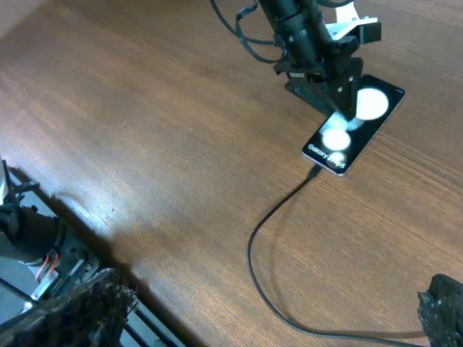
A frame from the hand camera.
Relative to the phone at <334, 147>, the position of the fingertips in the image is lower.
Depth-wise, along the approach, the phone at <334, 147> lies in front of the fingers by 341 mm.
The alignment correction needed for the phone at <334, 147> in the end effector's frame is 75 mm to the right and 79 mm down.
